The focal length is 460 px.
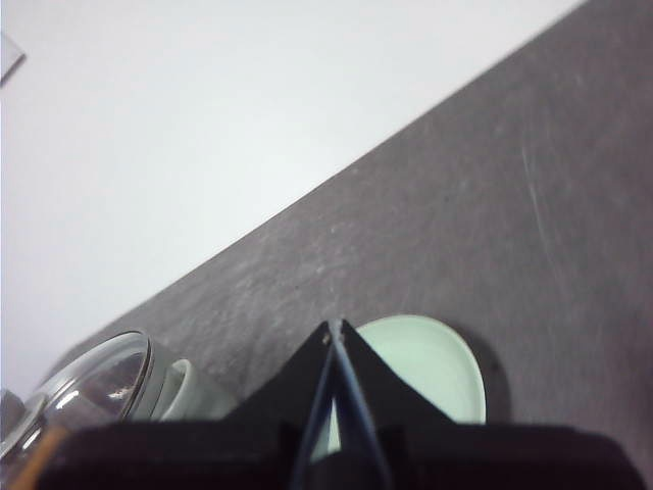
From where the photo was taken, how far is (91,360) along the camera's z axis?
18.37 inches

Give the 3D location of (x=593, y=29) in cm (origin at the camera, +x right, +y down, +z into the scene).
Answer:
(33.6, -27.9, 59.9)

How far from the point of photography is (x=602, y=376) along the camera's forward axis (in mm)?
278

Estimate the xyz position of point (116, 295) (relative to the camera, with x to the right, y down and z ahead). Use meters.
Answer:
(-0.485, 0.116, 1.029)

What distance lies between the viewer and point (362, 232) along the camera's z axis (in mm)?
606

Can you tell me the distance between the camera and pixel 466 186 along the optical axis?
0.524m

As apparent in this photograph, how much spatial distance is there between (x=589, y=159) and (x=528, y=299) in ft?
0.531

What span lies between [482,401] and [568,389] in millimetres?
54

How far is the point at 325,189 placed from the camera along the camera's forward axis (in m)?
0.813

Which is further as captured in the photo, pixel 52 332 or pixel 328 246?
pixel 52 332

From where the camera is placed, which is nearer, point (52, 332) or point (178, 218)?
point (178, 218)

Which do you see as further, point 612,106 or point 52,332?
point 52,332

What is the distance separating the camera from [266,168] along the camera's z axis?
84.3 centimetres

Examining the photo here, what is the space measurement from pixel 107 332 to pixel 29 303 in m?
0.192

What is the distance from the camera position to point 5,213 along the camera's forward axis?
0.920 metres

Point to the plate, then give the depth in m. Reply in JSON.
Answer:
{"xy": [429, 362], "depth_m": 0.361}

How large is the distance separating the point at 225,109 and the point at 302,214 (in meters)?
0.220

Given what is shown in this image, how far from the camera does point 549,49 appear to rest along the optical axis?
63.7cm
